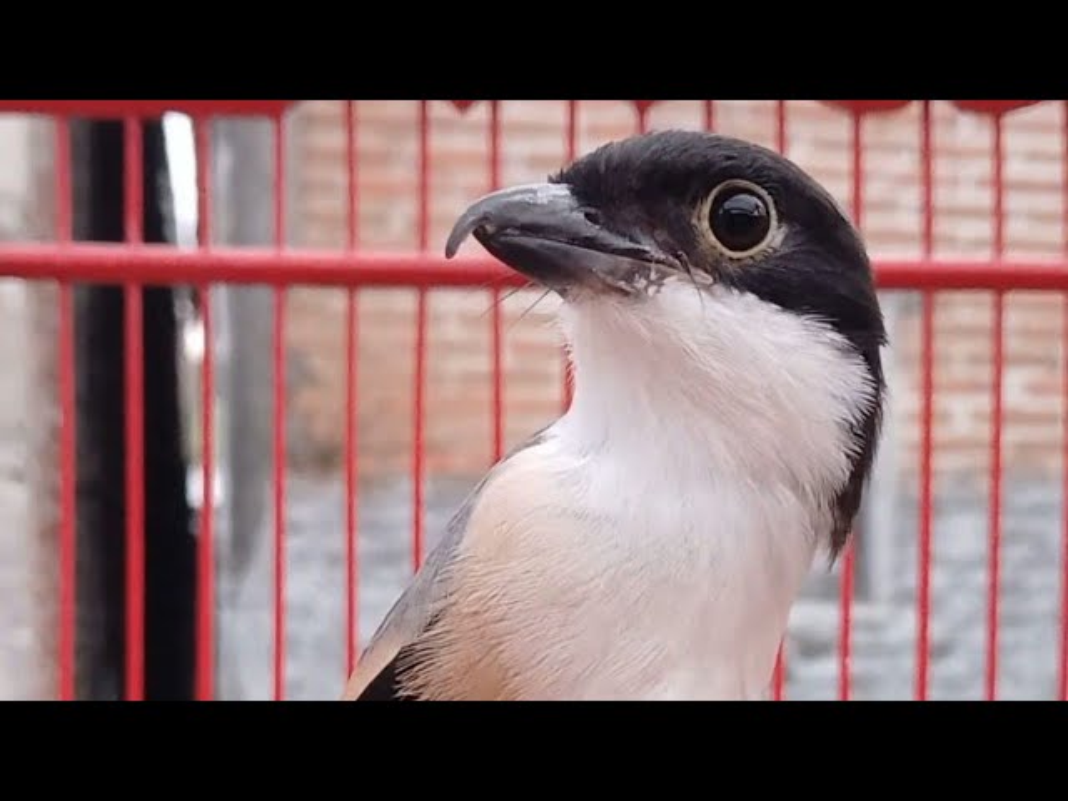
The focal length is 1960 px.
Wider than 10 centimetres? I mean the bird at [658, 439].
No.
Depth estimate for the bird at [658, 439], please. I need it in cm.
22.1
